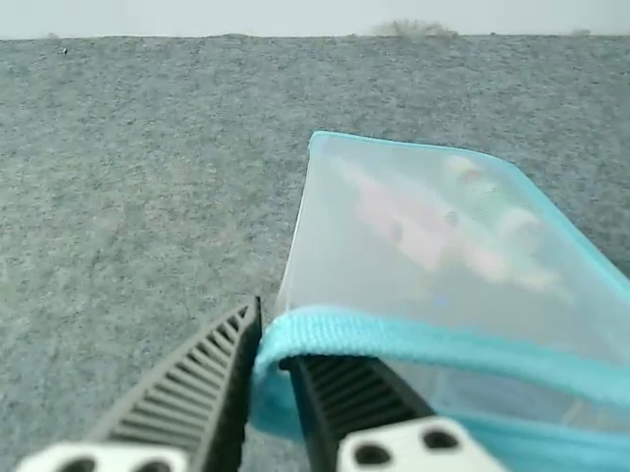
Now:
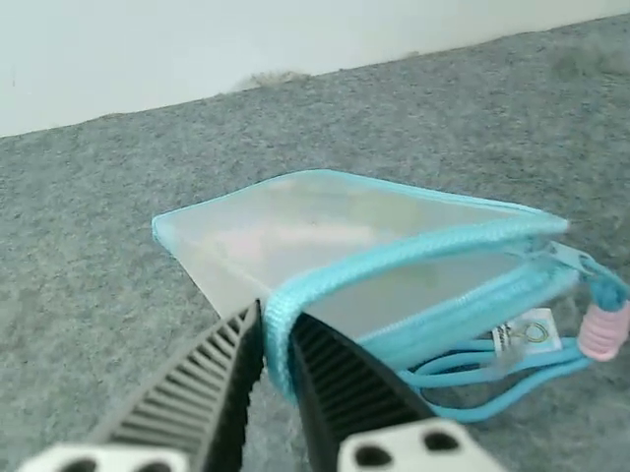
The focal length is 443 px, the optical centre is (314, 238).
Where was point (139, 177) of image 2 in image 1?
[256, 109]
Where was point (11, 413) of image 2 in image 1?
[100, 327]
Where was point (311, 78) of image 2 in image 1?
[457, 37]
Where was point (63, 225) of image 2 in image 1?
[174, 143]
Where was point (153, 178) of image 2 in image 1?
[270, 114]
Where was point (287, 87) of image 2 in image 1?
[429, 42]
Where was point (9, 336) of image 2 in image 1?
[110, 247]
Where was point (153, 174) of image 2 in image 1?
[270, 109]
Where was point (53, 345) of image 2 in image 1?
[151, 267]
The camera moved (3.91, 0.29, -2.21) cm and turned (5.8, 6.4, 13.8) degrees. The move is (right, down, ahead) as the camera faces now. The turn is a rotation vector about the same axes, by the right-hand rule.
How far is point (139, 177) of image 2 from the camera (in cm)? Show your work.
Same point in image 1: (256, 109)
Lens distortion: small
Without the rotation = (256, 109) rotated by (-5.8, -6.4, -13.8) degrees = (183, 177)
Disparity in x = 183 - 139 = 44 px
Pixels from centre = 183 - 314 = -131 px
Depth = (focal length * move right - pixels from centre * move ahead) / disparity = (443 * 3.91 - (-131) * (-2.21)) / 44 = (1732.13 - 289.51) / 44 = 1442.62 / 44 = 32.8 cm
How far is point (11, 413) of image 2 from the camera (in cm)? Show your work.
Same point in image 1: (100, 327)
Lens distortion: small
Without the rotation = (100, 327) rotated by (-5.8, -6.4, -13.8) degrees = (64, 442)
Disparity in x = 64 - 11 = 53 px
Pixels from centre = 64 - 314 = -250 px
Depth = (focal length * move right - pixels from centre * move ahead) / disparity = (443 * 3.91 - (-250) * (-2.21)) / 53 = (1732.13 - 552.5) / 53 = 1179.63 / 53 = 22.3 cm
